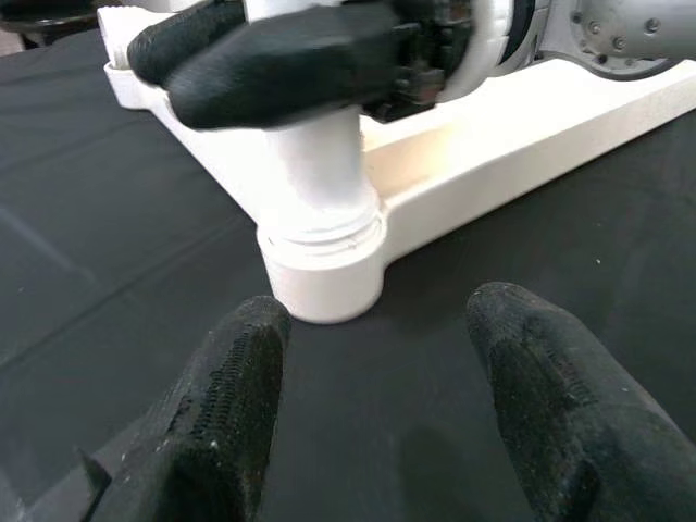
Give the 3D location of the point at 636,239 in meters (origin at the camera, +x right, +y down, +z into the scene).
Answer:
(0.155, -0.013, 0.239)

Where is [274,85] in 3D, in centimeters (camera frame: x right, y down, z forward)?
(-1.8, -4.0, 9.9)

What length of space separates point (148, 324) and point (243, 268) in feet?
0.170

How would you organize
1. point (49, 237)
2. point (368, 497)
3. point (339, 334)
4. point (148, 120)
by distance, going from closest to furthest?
point (368, 497), point (339, 334), point (49, 237), point (148, 120)

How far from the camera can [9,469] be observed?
0.146m

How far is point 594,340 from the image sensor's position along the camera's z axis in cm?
7.0

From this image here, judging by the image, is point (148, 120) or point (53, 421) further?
point (148, 120)

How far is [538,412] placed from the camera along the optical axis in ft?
0.229

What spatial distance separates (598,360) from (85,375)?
185 mm

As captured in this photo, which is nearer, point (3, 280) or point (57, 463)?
point (57, 463)

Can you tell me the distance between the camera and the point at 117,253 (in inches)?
9.37

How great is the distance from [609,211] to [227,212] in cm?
22.8

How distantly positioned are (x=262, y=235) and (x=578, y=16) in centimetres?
15.8

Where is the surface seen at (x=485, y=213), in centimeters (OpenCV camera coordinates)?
(7.6, -2.8, 25.3)

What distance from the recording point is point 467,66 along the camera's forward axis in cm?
15.0

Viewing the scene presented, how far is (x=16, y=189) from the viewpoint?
11.75 inches

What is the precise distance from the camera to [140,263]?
0.230 meters

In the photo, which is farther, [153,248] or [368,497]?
[153,248]

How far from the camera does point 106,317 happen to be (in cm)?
20.1

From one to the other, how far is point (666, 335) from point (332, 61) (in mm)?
182

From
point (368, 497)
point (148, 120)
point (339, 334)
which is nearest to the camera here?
point (368, 497)

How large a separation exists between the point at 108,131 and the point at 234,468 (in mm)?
387

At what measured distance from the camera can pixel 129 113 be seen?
1.320 ft
